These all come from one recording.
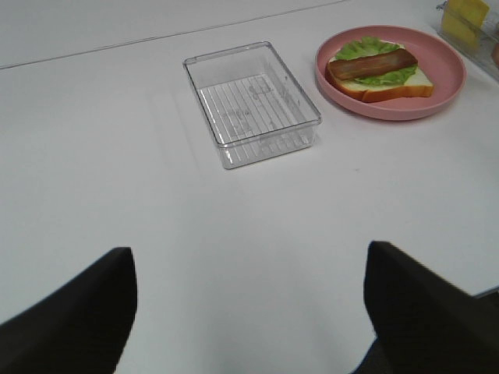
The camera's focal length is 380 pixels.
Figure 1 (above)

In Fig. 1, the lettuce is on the right.
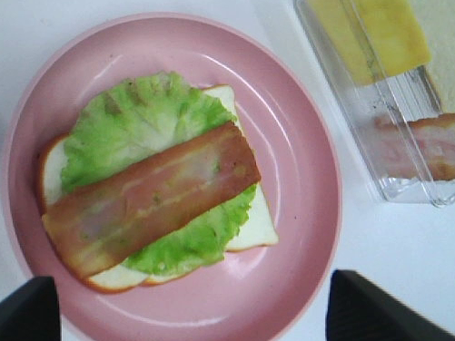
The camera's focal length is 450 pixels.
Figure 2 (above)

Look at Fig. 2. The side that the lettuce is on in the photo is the left.
